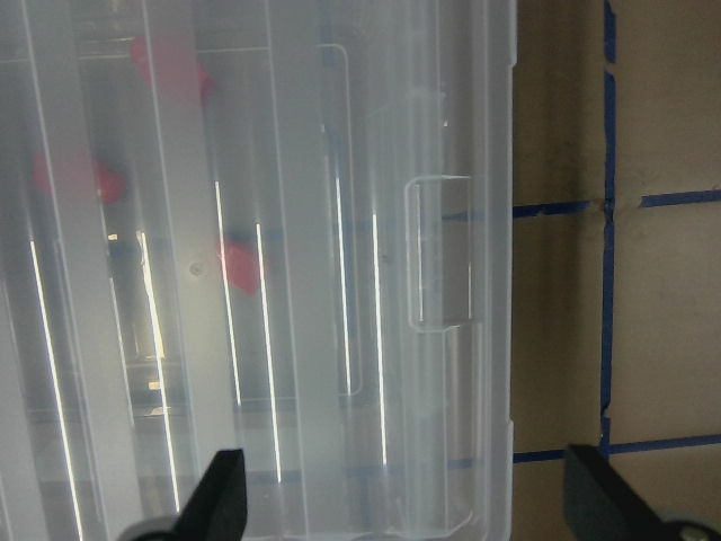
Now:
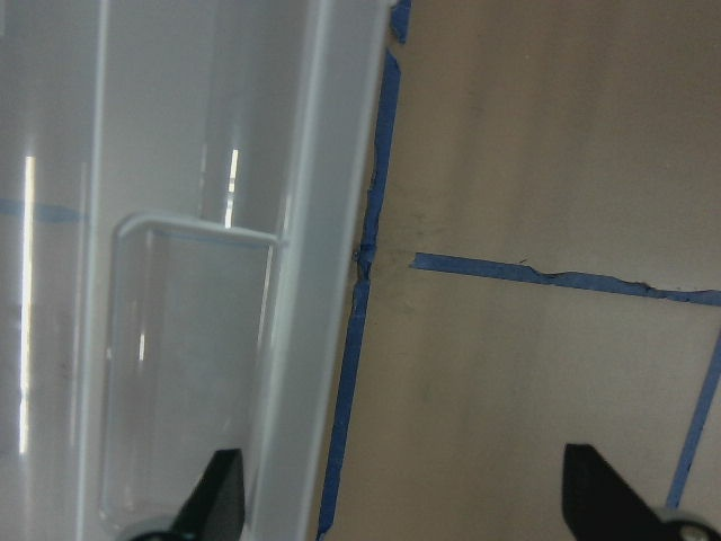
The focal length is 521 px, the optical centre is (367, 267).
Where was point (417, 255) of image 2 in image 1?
[643, 198]
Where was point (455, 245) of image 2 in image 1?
[668, 185]
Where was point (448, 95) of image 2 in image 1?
[649, 88]
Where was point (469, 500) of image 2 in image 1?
[704, 366]
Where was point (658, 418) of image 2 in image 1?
out of view
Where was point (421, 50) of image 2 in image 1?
[627, 63]
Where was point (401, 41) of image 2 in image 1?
[613, 61]
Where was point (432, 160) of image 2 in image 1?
[644, 133]
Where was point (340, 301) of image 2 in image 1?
[596, 240]
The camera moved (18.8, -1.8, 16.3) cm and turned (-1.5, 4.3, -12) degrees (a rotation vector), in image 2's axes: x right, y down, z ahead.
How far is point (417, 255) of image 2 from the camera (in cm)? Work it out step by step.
In image 1: (643, 198)
Lens distortion: small
Without the rotation = (643, 198) rotated by (1.5, -4.3, 12) degrees = (605, 240)
Disparity in x = 605 - 417 = 188 px
Pixels from centre = 605 - 367 = 238 px
Depth = (focal length * move right - pixels from centre * move ahead) / disparity = (521 * 18.8 - 238 * 16.3) / 188 = (9794.8 - 3879.4) / 188 = 5915.4 / 188 = 31.5 cm
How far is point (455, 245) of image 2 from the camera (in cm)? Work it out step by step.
In image 1: (668, 185)
Lens distortion: small
Without the rotation = (668, 185) rotated by (1.5, -4.3, 12) degrees = (630, 233)
Disparity in x = 630 - 455 = 175 px
Pixels from centre = 630 - 367 = 263 px
Depth = (focal length * move right - pixels from centre * move ahead) / disparity = (521 * 18.8 - 263 * 16.3) / 175 = (9794.8 - 4286.9) / 175 = 5507.9 / 175 = 31.5 cm
